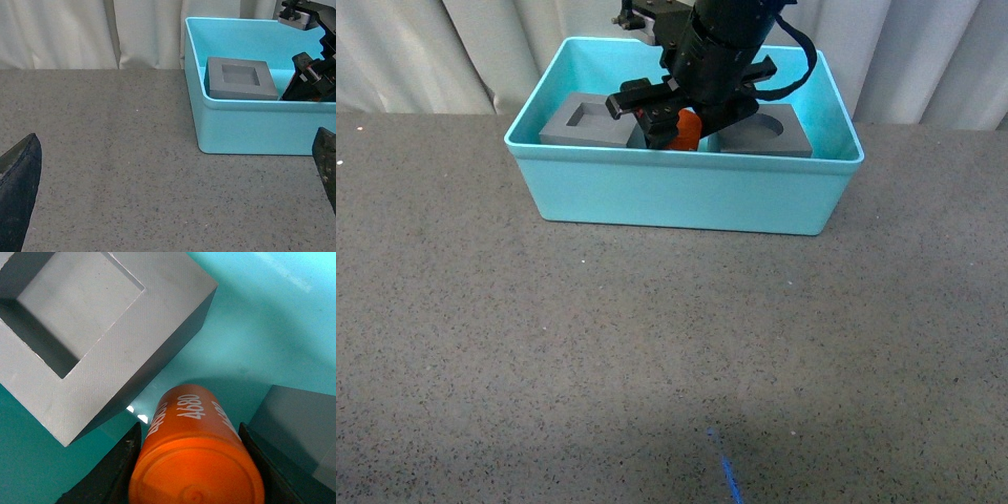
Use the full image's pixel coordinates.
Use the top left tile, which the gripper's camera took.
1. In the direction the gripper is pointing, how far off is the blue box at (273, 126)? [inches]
Approx. 9.7 inches
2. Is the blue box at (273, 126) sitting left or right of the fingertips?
Right
